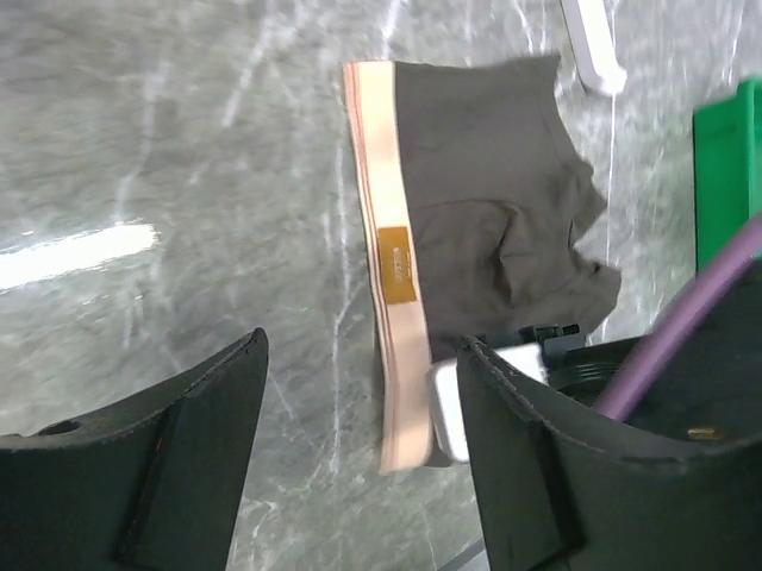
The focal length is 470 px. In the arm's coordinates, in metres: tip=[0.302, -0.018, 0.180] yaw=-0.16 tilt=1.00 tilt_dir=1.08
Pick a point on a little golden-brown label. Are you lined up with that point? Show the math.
Little golden-brown label: at (395, 263)
Spot straight below the gripper: (253, 323)
Offset right in the picture ≈ 0.102 m
Offset up in the picture ≈ 0.045 m
Picture right, in the arm's axes = (cos(yaw), sin(yaw)) = (cos(-0.16), sin(-0.16)) = (0.987, -0.159)
Picture up, in the arm's axes = (-sin(yaw), cos(yaw)) = (0.159, 0.987)
Move = offset right × picture right + offset up × picture up = 0.102 × (0.987, -0.159) + 0.045 × (0.159, 0.987) = (0.108, 0.028) m
New position = tip + move = (0.302, -0.018) + (0.108, 0.028) = (0.410, 0.010) m
Length of the move = √(0.108² + 0.028²) = 0.112 m
Lined up (within 0.02 m)? 0.112 ≥ 0.02, so no
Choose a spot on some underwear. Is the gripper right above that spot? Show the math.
Underwear: at (476, 202)
Spot straight below the gripper: (253, 323)
Offset right in the picture ≈ 0.179 m
Offset up in the picture ≈ 0.100 m
Picture right, in the arm's axes = (cos(yaw), sin(yaw)) = (cos(-0.16), sin(-0.16)) = (0.987, -0.159)
Picture up, in the arm's axes = (-sin(yaw), cos(yaw)) = (0.159, 0.987)
Move = offset right × picture right + offset up × picture up = 0.179 × (0.987, -0.159) + 0.100 × (0.159, 0.987) = (0.193, 0.070) m
New position = tip + move = (0.302, -0.018) + (0.193, 0.070) = (0.495, 0.052) m
Length of the move = √(0.193² + 0.070²) = 0.205 m
Lined up (within 0.02 m)? 0.205 ≥ 0.02, so no
